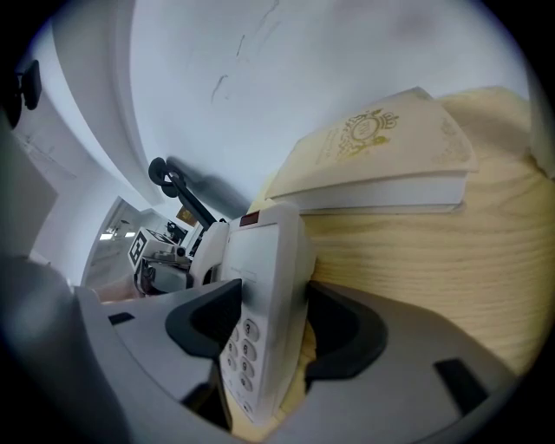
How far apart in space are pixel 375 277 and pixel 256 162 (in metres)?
0.394

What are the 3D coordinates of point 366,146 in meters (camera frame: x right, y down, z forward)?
(0.081, -0.065, 0.096)

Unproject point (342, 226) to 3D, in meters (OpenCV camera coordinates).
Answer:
(0.070, 0.009, 0.131)

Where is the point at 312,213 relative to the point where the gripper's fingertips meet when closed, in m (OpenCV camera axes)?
(0.056, -0.060, 0.067)

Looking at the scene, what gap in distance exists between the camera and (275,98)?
0.651ft

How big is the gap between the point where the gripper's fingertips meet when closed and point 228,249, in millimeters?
71

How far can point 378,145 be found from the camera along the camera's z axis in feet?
0.280

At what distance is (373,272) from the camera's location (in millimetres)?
88

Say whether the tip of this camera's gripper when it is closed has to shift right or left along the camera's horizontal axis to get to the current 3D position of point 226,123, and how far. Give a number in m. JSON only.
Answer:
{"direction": "left", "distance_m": 0.120}

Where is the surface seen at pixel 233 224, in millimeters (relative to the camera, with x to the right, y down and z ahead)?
(-54, 7, 162)

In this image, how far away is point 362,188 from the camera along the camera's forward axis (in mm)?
93

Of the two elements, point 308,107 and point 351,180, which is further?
point 308,107

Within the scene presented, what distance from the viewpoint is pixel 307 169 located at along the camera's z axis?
0.152 m

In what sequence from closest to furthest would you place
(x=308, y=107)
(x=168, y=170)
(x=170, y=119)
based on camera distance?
1. (x=308, y=107)
2. (x=170, y=119)
3. (x=168, y=170)

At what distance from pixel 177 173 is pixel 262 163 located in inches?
22.42

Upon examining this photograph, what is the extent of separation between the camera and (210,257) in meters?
0.154

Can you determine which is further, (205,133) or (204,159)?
(204,159)

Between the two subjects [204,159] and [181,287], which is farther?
[204,159]

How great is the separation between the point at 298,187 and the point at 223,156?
378mm

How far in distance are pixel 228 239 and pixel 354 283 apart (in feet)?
0.480

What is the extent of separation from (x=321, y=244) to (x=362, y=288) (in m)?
0.063

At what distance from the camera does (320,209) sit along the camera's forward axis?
0.527 ft

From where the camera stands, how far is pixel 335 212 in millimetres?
144

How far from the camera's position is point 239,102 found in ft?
0.734

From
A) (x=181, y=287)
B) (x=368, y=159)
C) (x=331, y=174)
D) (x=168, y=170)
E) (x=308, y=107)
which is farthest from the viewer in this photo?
(x=168, y=170)

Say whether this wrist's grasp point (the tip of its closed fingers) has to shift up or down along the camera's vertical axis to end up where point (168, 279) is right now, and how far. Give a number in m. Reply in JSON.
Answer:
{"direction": "down", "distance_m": 0.037}

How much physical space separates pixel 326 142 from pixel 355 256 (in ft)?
0.465
